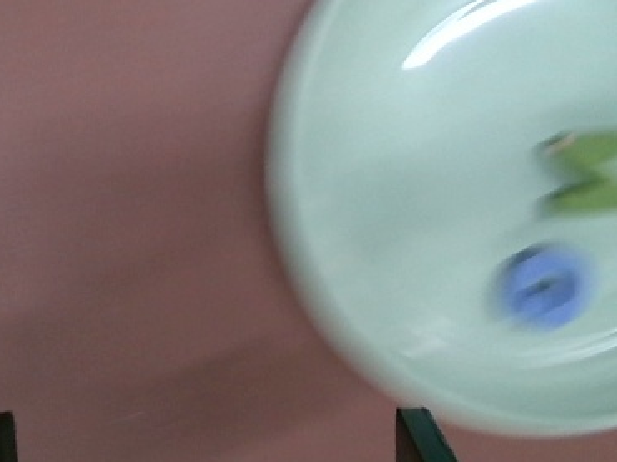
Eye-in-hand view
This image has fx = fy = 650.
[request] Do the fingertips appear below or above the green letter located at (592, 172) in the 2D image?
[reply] Below
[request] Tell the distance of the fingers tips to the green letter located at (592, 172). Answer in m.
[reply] Approximately 0.165 m
